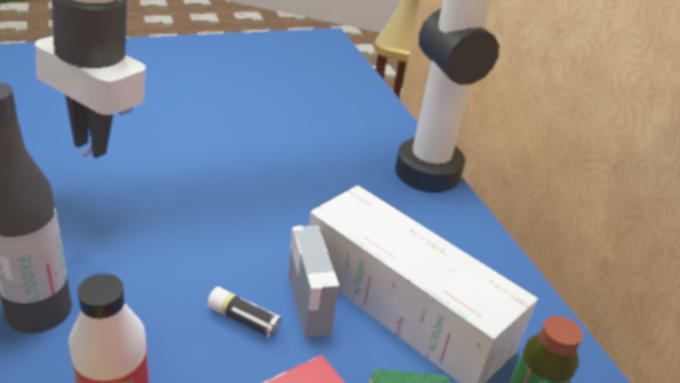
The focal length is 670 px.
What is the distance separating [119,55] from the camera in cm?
60.8

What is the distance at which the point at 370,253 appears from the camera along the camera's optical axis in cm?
62.4

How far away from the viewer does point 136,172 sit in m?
0.803

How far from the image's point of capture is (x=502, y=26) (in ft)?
3.381

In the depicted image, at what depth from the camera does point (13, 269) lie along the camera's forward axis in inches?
21.29

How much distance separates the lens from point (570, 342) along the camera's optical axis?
536 mm

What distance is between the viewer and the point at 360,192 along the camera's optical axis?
698mm

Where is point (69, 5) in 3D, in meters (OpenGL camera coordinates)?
(-0.234, 0.161, -0.562)

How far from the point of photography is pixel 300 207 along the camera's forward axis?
785mm

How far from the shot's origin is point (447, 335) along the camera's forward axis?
1.947ft
